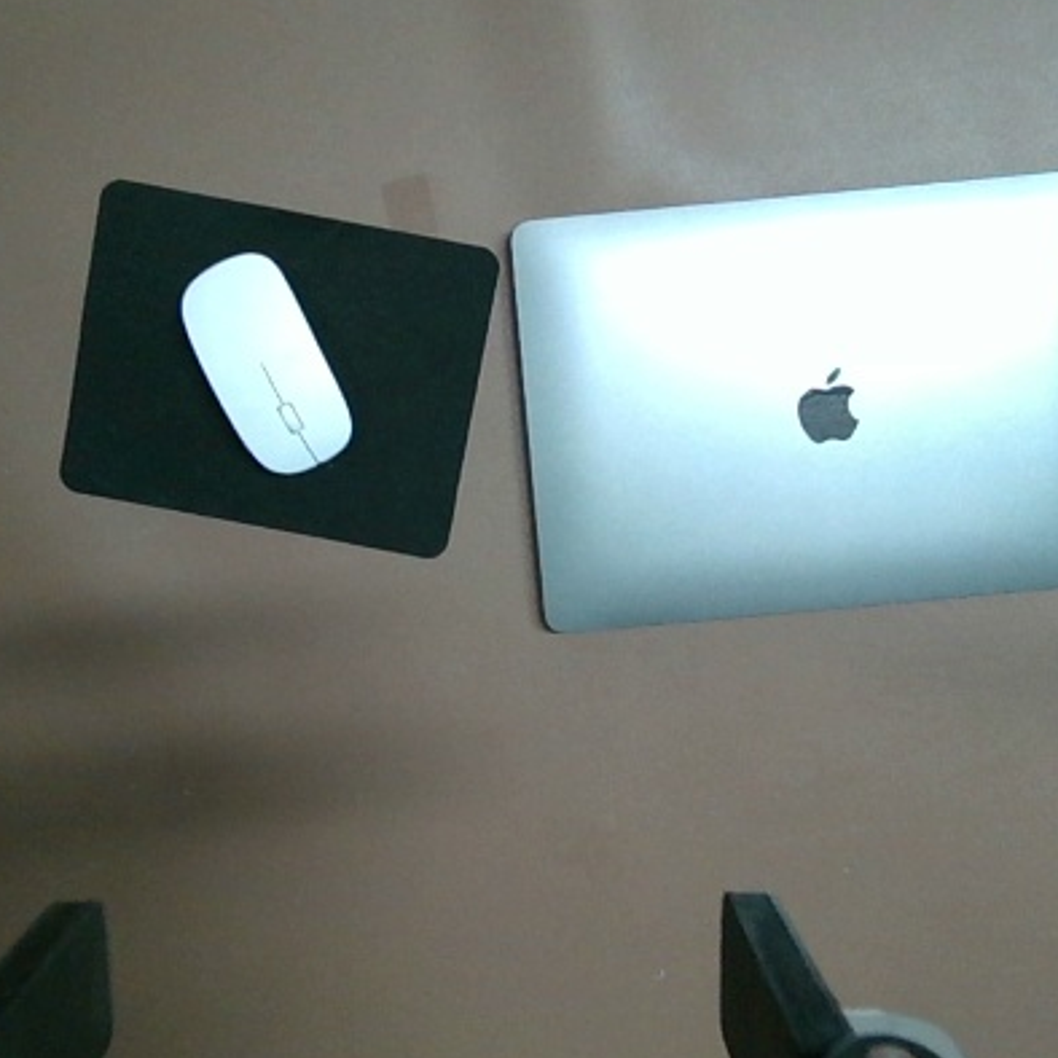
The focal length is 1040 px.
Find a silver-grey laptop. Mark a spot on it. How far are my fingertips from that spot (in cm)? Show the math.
Where the fingertips would meet: at (421, 920), depth: about 16.4 cm
Silver-grey laptop: at (820, 401), depth: about 52.9 cm
Forward = object depth - fingertip depth = 52.9 - 16.4 = 36.5 cm
Right of the fingertips: about 18.0 cm
Down from the fingertips: about -12.6 cm
Straight-line distance = sqrt(forward^2 + right^2 + down^2) = sqrt(36.5^2 + 18.0^2 + (-12.6)^2) = 42.6 cm
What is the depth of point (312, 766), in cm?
56.3
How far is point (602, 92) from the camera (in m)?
0.519
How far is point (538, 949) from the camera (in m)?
0.574
